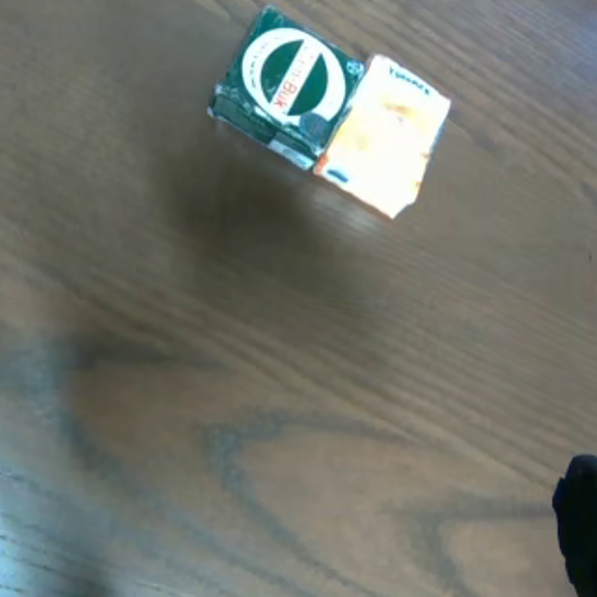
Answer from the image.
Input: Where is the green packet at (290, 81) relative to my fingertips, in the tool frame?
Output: 1.6 centimetres right / 2.7 centimetres up / 24.9 centimetres forward.
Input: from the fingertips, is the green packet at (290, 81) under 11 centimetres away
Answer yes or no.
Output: No.
